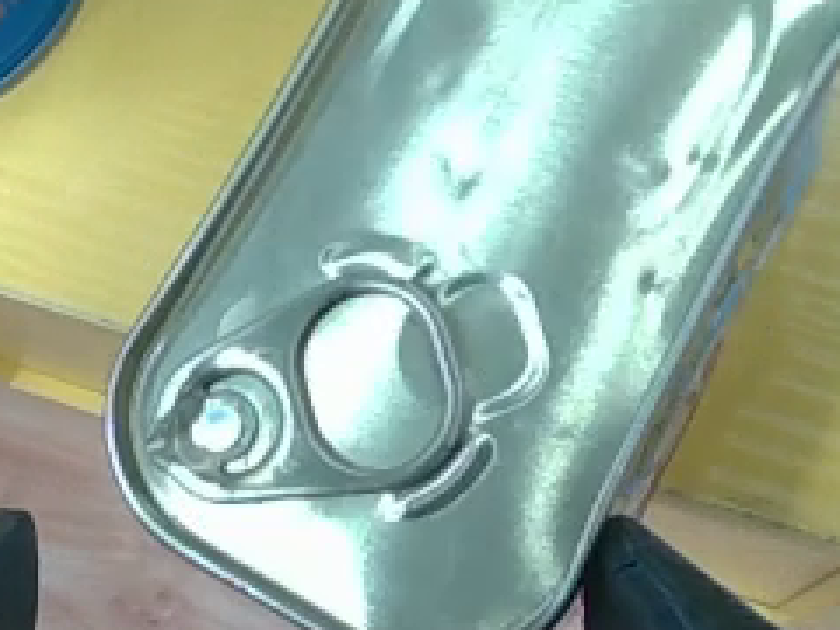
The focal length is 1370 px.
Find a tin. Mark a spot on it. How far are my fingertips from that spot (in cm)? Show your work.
Where the fingertips would meet: pixel (305, 552), depth ≈ 14.9 cm
Tin: pixel (425, 348), depth ≈ 14.1 cm
Ahead = object depth - fingertip depth = 14.1 - 14.9 = -0.8 cm
Right of the fingertips ≈ 1.3 cm
Down from the fingertips ≈ -2.2 cm
Straight-line distance = √(ahead² + right² + down²) = √((-0.8)² + 1.3² + (-2.2)²) = 2.7 cm
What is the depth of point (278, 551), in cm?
13.8
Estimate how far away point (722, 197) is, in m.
0.141
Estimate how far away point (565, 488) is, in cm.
13.7
